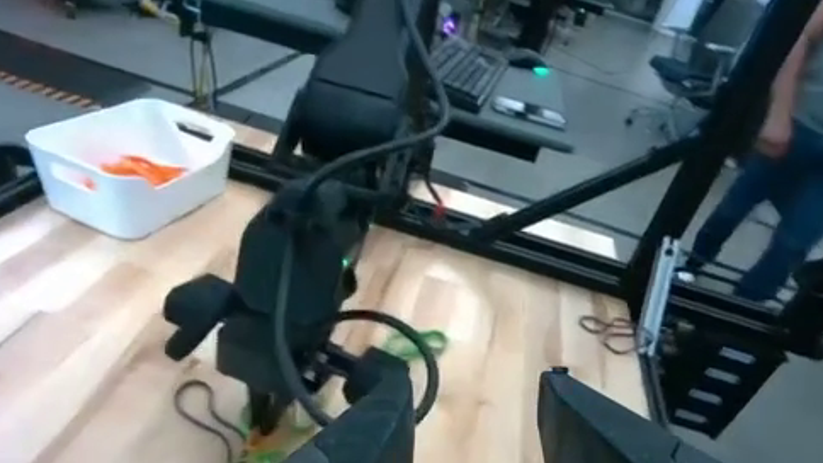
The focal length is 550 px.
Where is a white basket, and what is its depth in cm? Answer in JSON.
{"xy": [126, 208], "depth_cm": 57.6}
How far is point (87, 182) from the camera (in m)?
0.566
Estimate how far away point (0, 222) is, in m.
0.576
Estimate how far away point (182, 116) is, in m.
0.719
